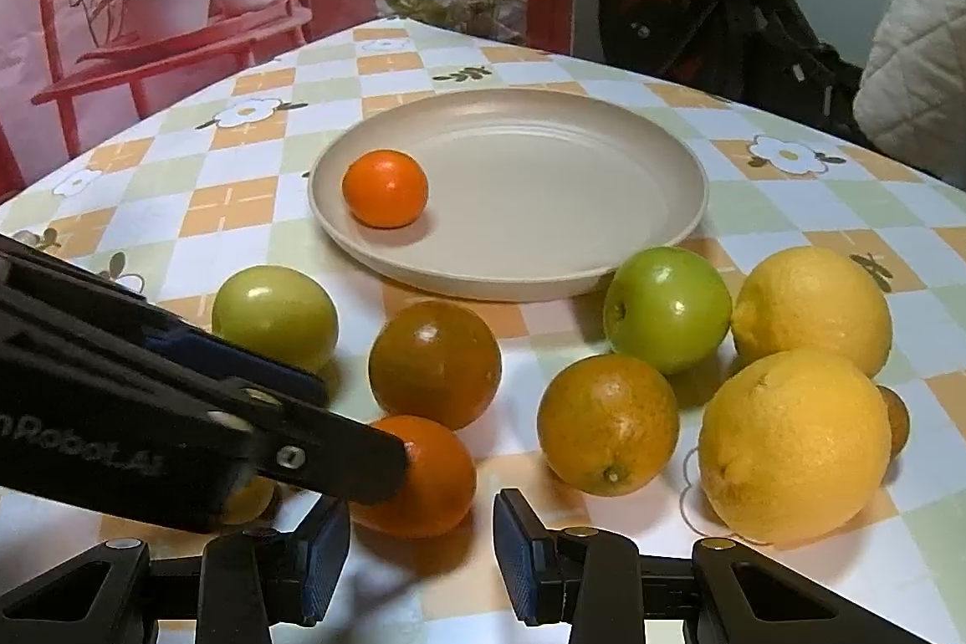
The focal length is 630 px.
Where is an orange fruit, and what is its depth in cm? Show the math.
Location: (433, 499)
Opposite edges: (401, 537), (434, 421)
Apparent size = √((434 - 401)² + (537 - 421)²) = 121 px
Actual size ≈ 3.3 cm
Distance from the camera = focal length × actual size / apparent size = 630 × 3.3 / 121 = 17.2 cm
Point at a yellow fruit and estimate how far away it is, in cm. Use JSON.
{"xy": [795, 431], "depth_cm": 14.2}
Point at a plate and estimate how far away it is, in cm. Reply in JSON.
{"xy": [549, 186], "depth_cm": 31.5}
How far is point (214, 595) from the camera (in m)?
0.076
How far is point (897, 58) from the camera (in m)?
0.524
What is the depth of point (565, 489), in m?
0.195
